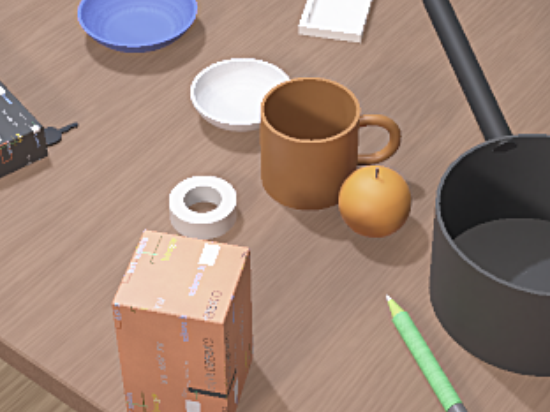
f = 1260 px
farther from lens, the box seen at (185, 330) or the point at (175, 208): The point at (175, 208).
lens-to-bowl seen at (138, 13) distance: 125.2 cm.
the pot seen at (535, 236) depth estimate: 103.5 cm.
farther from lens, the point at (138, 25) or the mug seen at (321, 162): The point at (138, 25).
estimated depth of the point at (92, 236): 104.4 cm.
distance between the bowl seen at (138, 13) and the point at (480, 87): 39.7 cm.
